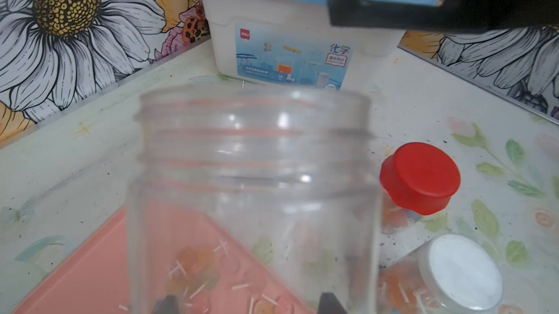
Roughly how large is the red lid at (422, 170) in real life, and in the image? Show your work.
Physical size ≈ 7.3 cm
Opposite edges: (399, 206), (438, 149)
Apparent size = √((438 − 399)² + (206 − 149)²) = 69 px
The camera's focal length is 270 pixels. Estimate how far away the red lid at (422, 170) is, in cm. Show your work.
Depth = focal length × physical size ÷ apparent size = 270 × 7.3 ÷ 69 = 28.6 cm
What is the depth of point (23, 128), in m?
0.472
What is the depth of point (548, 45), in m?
0.478
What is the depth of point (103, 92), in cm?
52.1
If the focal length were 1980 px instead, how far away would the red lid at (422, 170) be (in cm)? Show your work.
Depth = focal length × physical size ÷ apparent size = 1980 × 7.3 ÷ 69 = 209.5 cm
